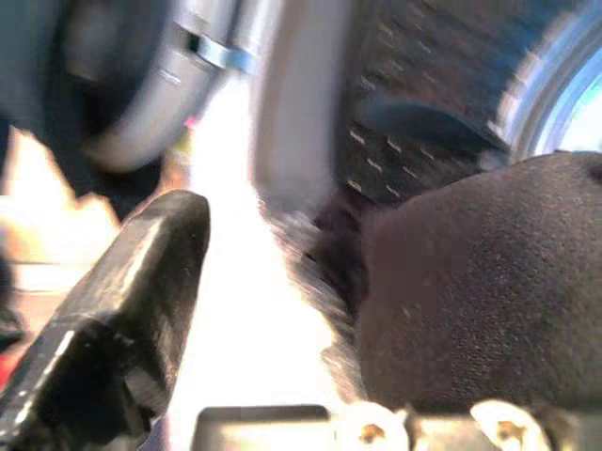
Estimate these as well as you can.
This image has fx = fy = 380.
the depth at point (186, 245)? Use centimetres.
The camera is 7.5 cm from point (186, 245).
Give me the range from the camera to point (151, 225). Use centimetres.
7.0 cm, roughly.
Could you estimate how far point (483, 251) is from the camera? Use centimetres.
Roughly 8.5 cm from the viewpoint.
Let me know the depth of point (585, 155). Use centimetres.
It's about 8.2 cm away.
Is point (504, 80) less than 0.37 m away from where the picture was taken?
no
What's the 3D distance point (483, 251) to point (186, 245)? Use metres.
Looks like 0.065 m.
